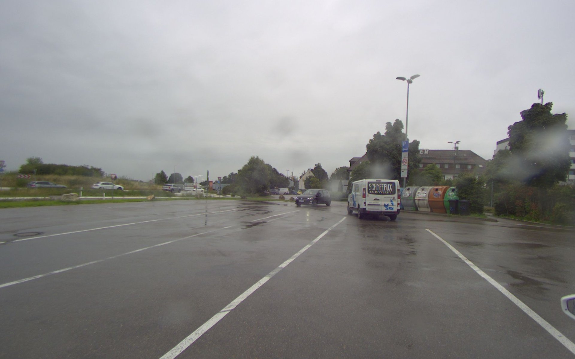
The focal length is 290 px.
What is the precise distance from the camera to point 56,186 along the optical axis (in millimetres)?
41167

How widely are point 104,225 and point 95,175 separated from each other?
68.9 m

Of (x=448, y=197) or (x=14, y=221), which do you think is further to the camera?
(x=448, y=197)

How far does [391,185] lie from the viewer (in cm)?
1398

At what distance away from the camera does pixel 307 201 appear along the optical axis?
24.6 metres

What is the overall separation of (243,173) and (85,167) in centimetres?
5001

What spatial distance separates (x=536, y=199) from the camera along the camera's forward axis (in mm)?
16889

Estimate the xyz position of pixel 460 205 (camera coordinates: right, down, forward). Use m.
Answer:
(9.91, 1.37, 17.15)

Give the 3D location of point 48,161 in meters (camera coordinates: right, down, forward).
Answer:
(-51.20, -4.10, 62.63)

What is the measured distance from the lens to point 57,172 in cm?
6118

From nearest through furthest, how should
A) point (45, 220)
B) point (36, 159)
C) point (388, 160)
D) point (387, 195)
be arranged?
point (45, 220)
point (387, 195)
point (388, 160)
point (36, 159)

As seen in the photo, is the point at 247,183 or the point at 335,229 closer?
the point at 335,229

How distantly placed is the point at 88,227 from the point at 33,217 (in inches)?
140

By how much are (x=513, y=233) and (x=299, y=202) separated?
53.6 feet

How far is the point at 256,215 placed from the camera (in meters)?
14.3

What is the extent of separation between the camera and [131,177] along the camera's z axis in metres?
69.5

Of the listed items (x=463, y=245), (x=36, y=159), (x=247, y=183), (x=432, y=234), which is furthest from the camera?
(x=36, y=159)

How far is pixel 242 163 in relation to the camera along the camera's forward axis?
39.4 meters

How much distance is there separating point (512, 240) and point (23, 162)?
84.3 metres

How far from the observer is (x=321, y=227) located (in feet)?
33.5

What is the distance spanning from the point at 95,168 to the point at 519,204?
261ft

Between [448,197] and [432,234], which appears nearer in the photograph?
[432,234]

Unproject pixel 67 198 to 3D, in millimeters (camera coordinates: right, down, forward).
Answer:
(-13451, 961, 17882)
